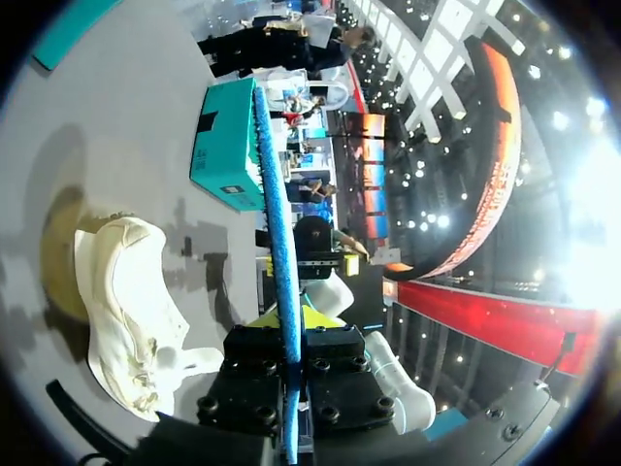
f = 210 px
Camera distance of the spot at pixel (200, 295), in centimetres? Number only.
43.0
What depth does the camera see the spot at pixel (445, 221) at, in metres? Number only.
4.642
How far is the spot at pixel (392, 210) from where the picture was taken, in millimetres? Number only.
6964
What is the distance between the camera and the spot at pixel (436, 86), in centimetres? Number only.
353.1
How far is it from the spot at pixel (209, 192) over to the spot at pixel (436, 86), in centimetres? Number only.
610.1
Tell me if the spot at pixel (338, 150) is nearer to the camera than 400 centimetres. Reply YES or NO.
NO
